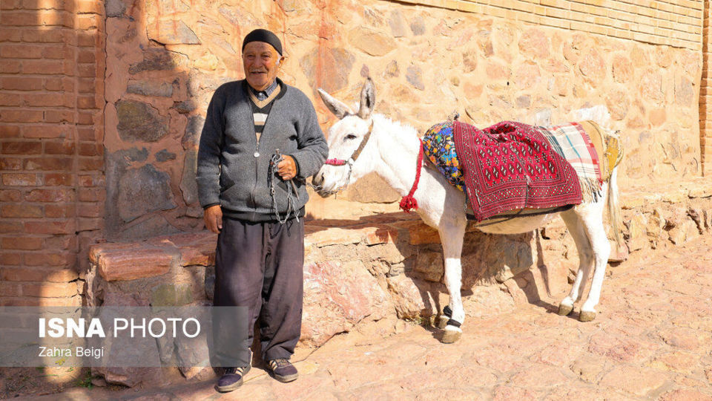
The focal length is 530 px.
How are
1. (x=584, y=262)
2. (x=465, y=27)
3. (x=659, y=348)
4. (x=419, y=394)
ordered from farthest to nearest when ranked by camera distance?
1. (x=465, y=27)
2. (x=584, y=262)
3. (x=659, y=348)
4. (x=419, y=394)

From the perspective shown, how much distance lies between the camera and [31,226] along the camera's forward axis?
3.49 metres

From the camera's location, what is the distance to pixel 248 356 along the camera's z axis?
303 cm

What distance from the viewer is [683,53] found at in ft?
22.7

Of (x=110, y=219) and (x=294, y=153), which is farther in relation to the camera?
(x=110, y=219)

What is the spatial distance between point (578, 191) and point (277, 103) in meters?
2.13

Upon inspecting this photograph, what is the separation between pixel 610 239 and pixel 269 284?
393 centimetres

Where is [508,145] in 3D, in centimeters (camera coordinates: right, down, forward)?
(103, -37, 358)

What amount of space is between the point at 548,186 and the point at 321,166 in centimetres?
155

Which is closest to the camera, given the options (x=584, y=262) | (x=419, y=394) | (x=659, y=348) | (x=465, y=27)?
(x=419, y=394)

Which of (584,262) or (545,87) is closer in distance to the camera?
(584,262)

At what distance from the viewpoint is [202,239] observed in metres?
3.58

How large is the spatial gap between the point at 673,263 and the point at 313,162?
4579 mm

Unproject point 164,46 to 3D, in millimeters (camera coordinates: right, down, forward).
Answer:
(-1339, -1075, 3691)

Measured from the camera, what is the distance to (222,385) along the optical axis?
2.90 m

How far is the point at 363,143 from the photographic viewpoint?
11.1ft

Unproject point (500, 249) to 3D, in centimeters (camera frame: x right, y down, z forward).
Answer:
(120, 40, 438)

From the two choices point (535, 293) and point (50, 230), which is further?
point (535, 293)

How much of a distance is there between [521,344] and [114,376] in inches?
101

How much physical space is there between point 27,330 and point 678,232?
21.2ft

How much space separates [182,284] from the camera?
10.4 ft

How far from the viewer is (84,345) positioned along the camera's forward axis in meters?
3.43

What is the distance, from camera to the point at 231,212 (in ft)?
9.61
